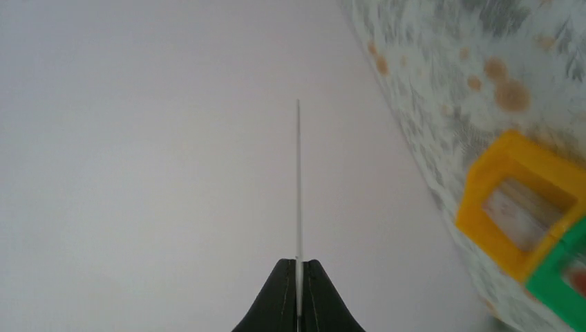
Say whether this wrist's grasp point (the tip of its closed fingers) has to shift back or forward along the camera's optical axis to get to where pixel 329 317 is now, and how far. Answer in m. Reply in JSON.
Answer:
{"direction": "back", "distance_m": 0.038}

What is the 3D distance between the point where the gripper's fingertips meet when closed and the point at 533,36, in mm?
400

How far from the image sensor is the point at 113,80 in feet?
1.720

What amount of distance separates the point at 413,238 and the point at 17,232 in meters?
0.735

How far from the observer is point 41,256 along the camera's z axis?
1.622 ft

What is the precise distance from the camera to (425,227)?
0.654 meters

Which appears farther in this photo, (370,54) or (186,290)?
(370,54)

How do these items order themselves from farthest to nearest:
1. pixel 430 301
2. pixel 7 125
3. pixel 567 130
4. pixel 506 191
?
pixel 430 301 > pixel 7 125 > pixel 506 191 > pixel 567 130

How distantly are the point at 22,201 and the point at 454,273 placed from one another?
849 mm

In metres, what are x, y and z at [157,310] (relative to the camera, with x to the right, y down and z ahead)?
(-0.244, 0.258, 0.527)

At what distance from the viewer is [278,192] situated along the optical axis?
0.582 metres

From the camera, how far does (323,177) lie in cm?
60.5

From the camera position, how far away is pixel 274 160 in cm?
58.3

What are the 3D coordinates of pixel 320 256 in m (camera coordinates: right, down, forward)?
(0.052, 0.183, 0.596)

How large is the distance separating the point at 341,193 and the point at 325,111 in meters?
0.171

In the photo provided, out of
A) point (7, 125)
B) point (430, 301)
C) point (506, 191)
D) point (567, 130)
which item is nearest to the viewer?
point (567, 130)

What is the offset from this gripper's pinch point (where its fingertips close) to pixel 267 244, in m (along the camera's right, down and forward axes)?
(-0.053, 0.118, 0.479)

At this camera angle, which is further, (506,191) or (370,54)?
(370,54)

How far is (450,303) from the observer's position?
66.0 centimetres

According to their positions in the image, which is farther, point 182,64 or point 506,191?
point 182,64

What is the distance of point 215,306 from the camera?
1.801 feet

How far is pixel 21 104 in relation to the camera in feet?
1.621

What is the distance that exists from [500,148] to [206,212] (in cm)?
47.3

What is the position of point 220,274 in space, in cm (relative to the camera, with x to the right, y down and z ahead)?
(-13.7, 20.3, 55.3)

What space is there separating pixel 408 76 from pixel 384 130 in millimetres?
128

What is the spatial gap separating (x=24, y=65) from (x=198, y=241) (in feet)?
1.362

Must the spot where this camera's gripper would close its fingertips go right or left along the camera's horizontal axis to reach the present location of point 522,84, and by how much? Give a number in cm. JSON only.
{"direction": "right", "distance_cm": 28.2}
